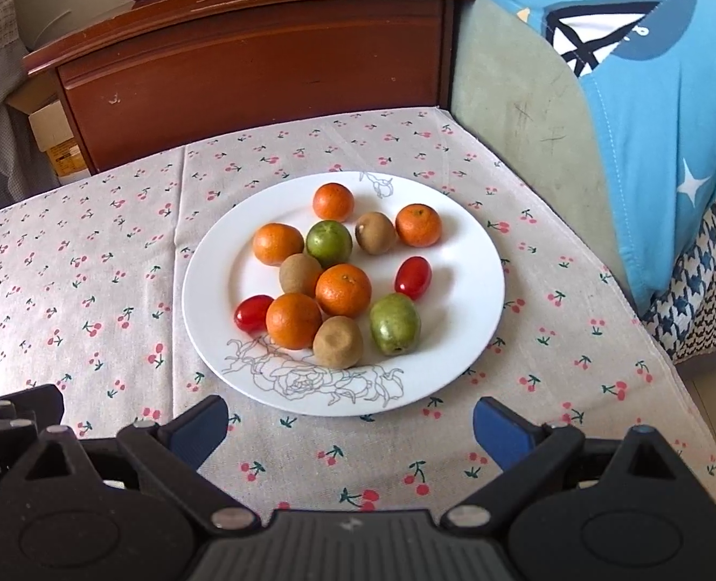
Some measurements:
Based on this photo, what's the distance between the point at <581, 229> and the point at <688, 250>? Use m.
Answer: About 0.094 m.
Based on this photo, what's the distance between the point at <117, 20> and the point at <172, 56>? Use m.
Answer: About 0.077 m.
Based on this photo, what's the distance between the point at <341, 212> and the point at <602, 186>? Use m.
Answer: About 0.183 m.
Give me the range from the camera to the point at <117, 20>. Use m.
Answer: 0.274 m from the camera.
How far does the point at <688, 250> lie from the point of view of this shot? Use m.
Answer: Depth: 0.228 m.
